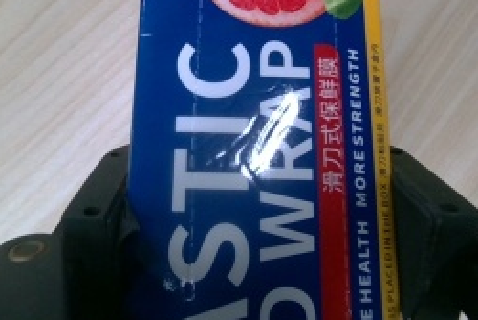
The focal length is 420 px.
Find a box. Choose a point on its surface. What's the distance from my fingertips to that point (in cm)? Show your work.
Where the fingertips would meet: pixel (247, 173), depth: about 11.4 cm
Box: pixel (264, 292), depth: about 7.9 cm
Forward = object depth - fingertip depth = 7.9 - 11.4 = -3.5 cm
Right of the fingertips: about 0.0 cm
Down from the fingertips: about 2.0 cm
Distance = sqrt(forward^2 + right^2 + down^2) = sqrt((-3.5)^2 + 0.0^2 + 2.0^2) = 4.0 cm
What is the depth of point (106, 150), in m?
0.175
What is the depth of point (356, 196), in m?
0.085
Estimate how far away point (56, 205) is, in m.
0.171
